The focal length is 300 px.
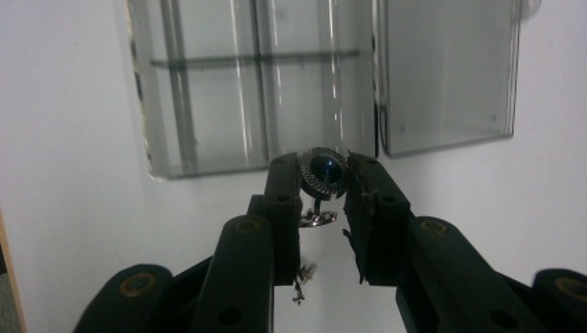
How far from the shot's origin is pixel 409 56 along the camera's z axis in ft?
0.676

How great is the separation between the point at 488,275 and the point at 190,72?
185 millimetres

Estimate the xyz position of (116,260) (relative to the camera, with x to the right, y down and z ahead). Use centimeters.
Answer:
(-12.0, 6.4, 20.4)

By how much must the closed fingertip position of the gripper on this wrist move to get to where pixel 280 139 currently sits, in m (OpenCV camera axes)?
(-0.017, -0.025, 0.092)

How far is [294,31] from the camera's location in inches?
7.62

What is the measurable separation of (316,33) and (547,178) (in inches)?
8.59

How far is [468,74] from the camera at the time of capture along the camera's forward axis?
8.42 inches

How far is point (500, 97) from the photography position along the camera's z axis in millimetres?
219

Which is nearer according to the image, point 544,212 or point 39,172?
point 39,172

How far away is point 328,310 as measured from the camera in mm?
233

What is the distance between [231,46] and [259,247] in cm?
15.9

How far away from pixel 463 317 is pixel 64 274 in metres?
0.241

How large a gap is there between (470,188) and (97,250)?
273mm

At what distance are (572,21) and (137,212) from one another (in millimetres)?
338

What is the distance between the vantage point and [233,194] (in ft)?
0.679

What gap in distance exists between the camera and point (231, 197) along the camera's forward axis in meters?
0.207

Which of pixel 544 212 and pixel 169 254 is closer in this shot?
pixel 169 254

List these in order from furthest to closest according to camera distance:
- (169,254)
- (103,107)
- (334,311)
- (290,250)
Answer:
1. (334,311)
2. (169,254)
3. (103,107)
4. (290,250)

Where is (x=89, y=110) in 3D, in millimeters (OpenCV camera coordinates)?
(-126, -35, 185)

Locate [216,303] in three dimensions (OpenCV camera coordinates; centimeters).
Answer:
(-1.3, 2.3, 5.1)

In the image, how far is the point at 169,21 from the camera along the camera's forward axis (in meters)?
0.182

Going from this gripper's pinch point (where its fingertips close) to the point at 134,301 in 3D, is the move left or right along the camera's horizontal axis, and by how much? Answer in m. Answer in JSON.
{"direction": "left", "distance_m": 0.037}

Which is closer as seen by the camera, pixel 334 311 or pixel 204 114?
pixel 204 114

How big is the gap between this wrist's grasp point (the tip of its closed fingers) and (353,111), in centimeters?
11.0

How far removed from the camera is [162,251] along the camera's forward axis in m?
0.207

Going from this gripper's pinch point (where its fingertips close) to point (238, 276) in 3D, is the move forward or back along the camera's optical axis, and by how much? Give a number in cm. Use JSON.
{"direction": "back", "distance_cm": 5.6}

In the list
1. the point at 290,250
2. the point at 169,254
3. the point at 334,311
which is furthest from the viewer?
the point at 334,311
